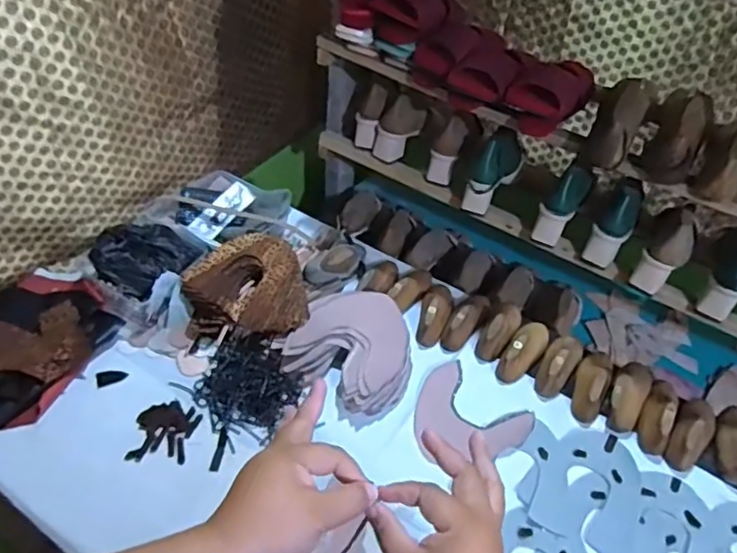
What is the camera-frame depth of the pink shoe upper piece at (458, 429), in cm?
88.0
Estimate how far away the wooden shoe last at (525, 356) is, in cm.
96.1
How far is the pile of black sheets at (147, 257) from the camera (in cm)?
96.9
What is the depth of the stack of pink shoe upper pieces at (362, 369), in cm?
92.4
